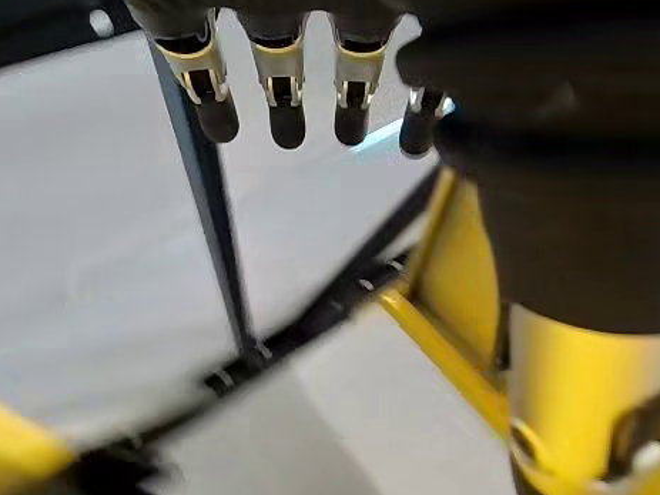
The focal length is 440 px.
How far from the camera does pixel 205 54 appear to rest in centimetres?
13.7

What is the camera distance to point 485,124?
0.062 meters

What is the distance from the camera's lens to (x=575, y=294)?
6.6 cm

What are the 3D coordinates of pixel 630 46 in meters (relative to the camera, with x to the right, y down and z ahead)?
(0.030, -0.020, 0.047)

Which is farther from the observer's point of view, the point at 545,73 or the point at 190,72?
the point at 190,72

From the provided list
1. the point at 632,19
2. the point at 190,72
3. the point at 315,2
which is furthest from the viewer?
the point at 190,72

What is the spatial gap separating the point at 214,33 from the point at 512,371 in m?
0.114

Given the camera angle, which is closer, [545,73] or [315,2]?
[545,73]

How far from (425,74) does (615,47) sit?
23mm

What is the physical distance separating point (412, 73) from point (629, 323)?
1.83 inches

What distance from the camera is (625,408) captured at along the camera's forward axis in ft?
0.240

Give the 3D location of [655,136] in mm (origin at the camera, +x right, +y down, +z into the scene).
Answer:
(37, -13, 53)

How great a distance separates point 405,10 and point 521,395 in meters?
0.068

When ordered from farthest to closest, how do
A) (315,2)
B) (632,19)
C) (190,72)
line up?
(190,72), (315,2), (632,19)

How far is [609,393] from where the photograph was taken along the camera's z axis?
0.236ft

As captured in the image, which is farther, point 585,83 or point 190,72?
point 190,72

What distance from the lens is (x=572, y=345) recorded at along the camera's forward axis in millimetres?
70

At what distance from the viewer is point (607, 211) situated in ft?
0.187

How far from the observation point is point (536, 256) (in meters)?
0.066

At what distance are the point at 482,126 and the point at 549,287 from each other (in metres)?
0.026

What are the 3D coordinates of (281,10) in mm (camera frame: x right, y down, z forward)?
(-8, -41, 78)

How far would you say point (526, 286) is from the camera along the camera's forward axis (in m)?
0.070
